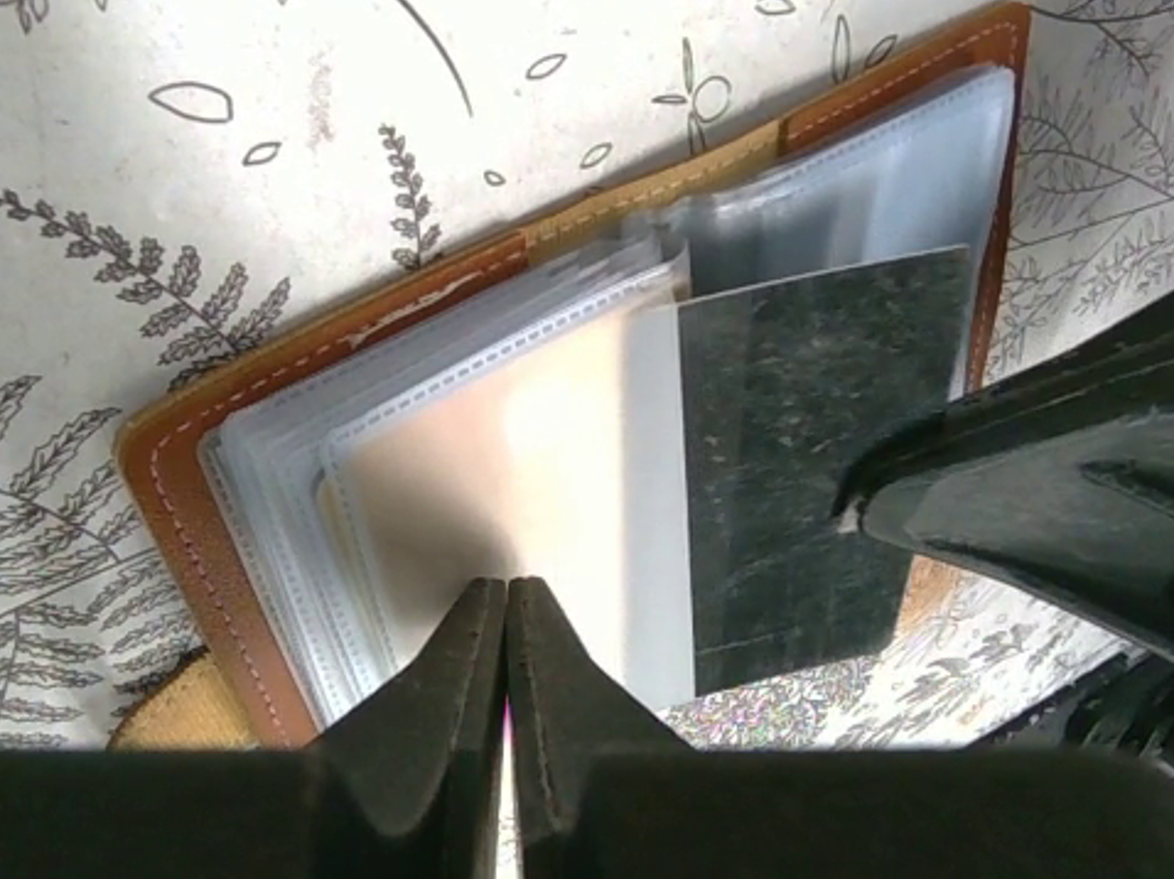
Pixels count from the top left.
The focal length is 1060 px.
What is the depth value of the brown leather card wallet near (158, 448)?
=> 121 millimetres.
